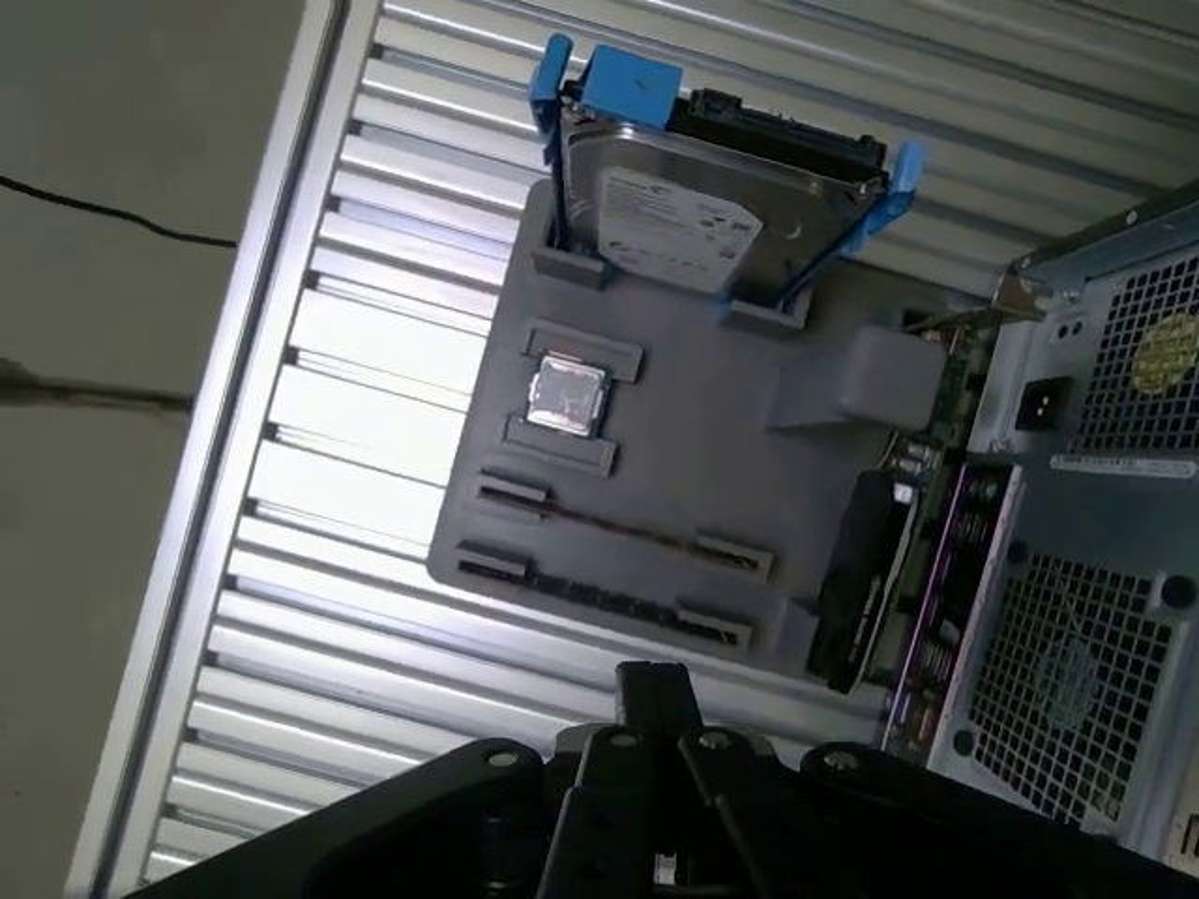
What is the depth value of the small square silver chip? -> Somewhere near 13.8 inches.
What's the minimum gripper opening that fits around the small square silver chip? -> Just about 1.4 inches.
